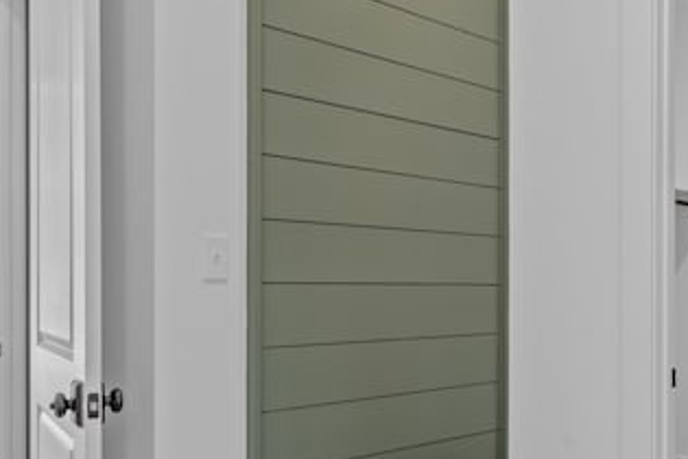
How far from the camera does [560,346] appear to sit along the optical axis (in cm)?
217

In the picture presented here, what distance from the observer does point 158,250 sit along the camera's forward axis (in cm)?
156

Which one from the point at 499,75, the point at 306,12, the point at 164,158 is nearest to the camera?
the point at 164,158

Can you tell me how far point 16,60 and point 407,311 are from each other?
1.89 m

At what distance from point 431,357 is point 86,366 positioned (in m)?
1.05

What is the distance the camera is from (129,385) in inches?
63.8

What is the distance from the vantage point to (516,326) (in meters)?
2.30

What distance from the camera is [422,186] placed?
2.12m

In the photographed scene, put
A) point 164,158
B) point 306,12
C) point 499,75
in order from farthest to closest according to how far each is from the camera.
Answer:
point 499,75 → point 306,12 → point 164,158

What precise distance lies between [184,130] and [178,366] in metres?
0.55

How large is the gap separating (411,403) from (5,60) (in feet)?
6.80

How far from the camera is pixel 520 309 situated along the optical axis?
2.30 metres

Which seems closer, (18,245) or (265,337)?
(265,337)

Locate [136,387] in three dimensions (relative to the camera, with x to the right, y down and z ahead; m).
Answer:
(-0.49, 0.38, 1.59)

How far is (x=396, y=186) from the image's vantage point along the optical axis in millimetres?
2045

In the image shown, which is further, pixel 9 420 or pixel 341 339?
pixel 9 420

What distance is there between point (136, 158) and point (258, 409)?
67cm

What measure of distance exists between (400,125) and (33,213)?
1.13 meters

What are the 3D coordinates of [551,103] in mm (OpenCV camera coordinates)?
(646, -383, 2272)

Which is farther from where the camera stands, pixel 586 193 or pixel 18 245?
pixel 18 245

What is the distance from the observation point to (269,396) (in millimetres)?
1699

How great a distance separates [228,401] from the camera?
1639 mm

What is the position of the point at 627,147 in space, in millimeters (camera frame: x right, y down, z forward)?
(804, -223, 2057)
